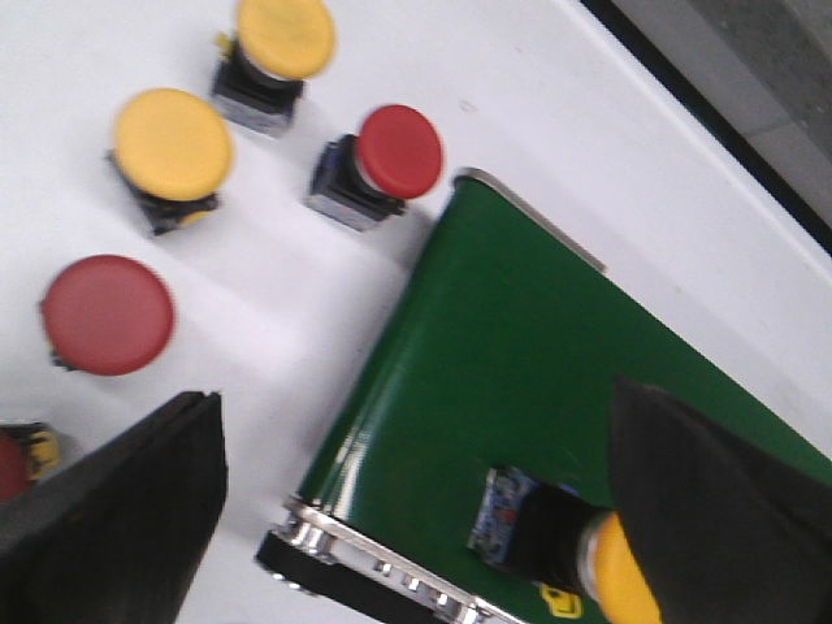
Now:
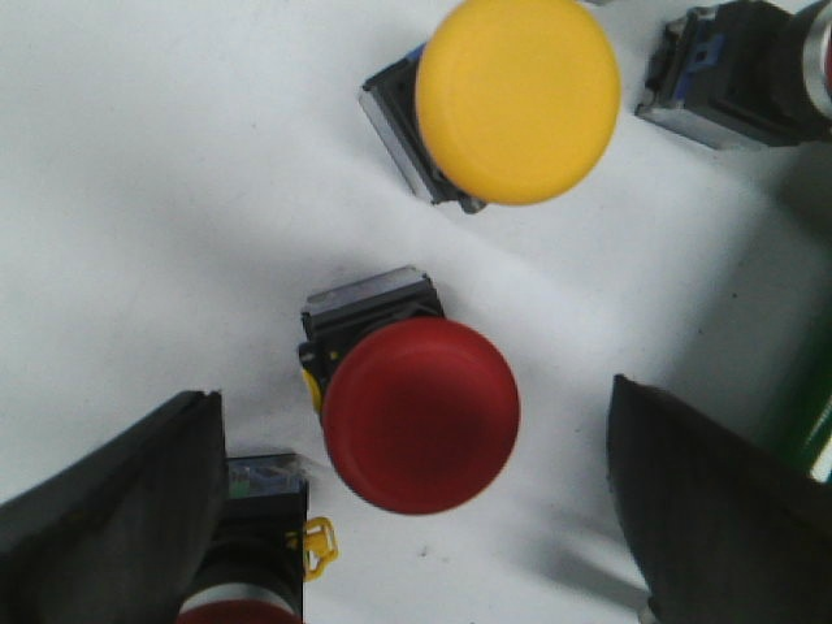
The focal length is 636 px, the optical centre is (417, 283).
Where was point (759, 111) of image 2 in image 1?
[356, 192]
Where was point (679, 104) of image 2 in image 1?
[318, 191]
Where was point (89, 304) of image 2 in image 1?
out of view
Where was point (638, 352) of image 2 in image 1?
[315, 362]
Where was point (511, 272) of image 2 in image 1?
[219, 298]
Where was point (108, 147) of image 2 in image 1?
out of view
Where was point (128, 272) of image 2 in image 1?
out of view
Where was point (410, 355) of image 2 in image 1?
[99, 273]
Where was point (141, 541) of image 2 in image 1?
on the gripper
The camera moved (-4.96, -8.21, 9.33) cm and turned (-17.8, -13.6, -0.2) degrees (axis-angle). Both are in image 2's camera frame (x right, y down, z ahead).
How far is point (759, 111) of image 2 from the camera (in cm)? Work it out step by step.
Same point in image 1: (356, 192)
Lens distortion: small
Corrected for the turn = (356, 192) rotated by (17.8, 13.6, 0.2) degrees = (511, -29)
Shift in x = 511 - 759 = -248 px
Pixels from centre = 511 - 417 = 94 px
Depth = (focal length * move right - pixels from centre * move ahead) / shift = (636 * (-4.96) - 94 * 9.33) / (-248) = (-3154.56 - 877.02) / (-248) = -4031.58 / (-248) = 16.3 cm
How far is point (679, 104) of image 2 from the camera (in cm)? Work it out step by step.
Same point in image 1: (318, 191)
Lens distortion: small
Corrected for the turn = (318, 191) rotated by (17.8, 13.6, 0.2) degrees = (470, -27)
Shift in x = 470 - 679 = -209 px
Pixels from centre = 470 - 417 = 53 px
Depth = (focal length * move right - pixels from centre * move ahead) / shift = (636 * (-4.96) - 53 * 9.33) / (-209) = (-3154.56 - 494.49) / (-209) = -3649.05 / (-209) = 17.5 cm
